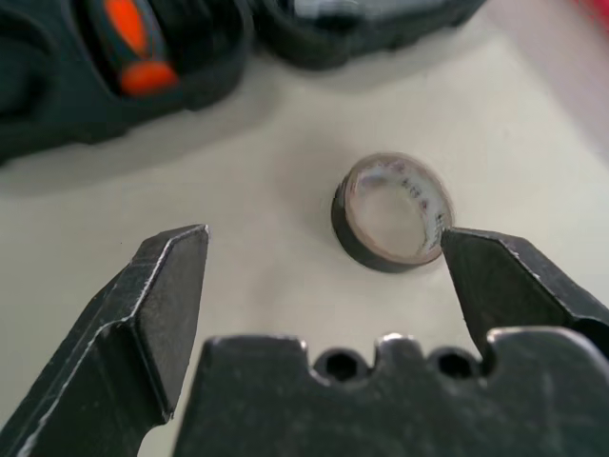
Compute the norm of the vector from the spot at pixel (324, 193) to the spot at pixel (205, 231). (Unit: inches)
roughly 3.7 in

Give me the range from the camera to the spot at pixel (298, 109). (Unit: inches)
roughly 7.9 in

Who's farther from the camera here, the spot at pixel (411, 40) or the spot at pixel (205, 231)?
the spot at pixel (411, 40)

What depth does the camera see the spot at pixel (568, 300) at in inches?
roughly 2.4 in

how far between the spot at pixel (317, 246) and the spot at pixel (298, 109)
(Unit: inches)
roughly 3.0 in

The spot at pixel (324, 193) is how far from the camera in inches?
roughly 7.4 in

